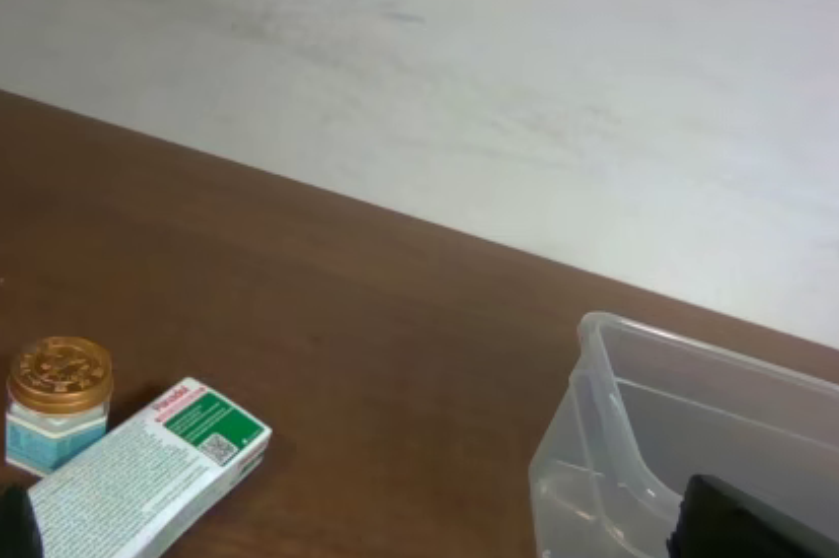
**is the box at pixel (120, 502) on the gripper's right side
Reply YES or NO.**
NO

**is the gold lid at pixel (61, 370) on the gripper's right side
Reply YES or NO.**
NO

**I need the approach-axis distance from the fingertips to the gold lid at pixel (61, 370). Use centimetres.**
15.3 cm

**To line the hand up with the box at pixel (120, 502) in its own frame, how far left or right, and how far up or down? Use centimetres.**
9.1 cm left; 11.2 cm down

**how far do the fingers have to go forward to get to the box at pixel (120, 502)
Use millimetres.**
115 mm

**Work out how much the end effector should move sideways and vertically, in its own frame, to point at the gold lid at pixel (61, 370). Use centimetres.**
12.2 cm left; 7.7 cm down

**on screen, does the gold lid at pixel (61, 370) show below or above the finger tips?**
above

